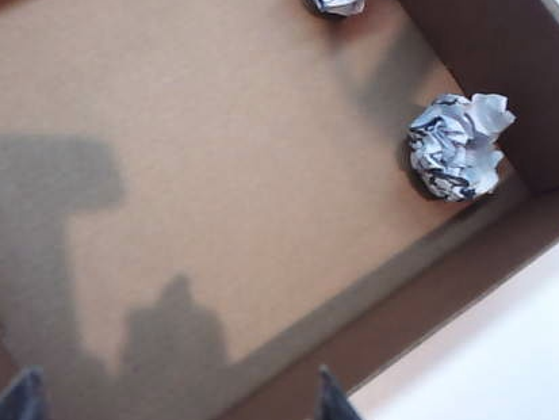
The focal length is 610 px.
Operator: How much left-right adjustment before the fingers are lined up with the box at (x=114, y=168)?
[A] right by 3.8 cm
[B] left by 3.8 cm
Robot: [B] left by 3.8 cm
Operator: By how much should the gripper move forward to bring its tips level with the box?
[A] 6.5 cm
[B] 12.9 cm
[C] 50.0 cm
[D] 25.4 cm
Robot: [B] 12.9 cm
